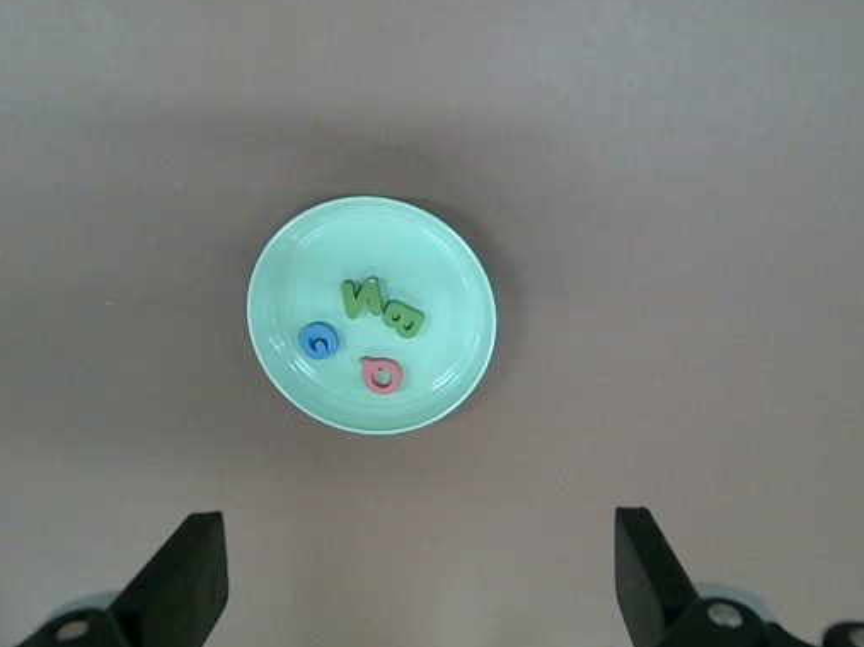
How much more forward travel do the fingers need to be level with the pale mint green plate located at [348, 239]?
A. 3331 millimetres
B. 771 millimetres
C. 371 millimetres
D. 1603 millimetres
C.
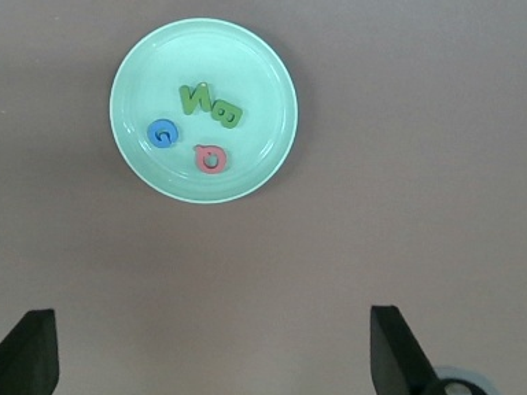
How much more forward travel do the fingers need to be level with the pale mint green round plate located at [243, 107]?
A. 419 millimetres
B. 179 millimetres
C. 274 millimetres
A.
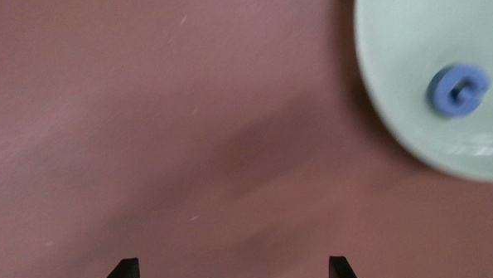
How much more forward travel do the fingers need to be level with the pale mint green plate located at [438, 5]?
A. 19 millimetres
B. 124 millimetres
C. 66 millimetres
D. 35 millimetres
D.
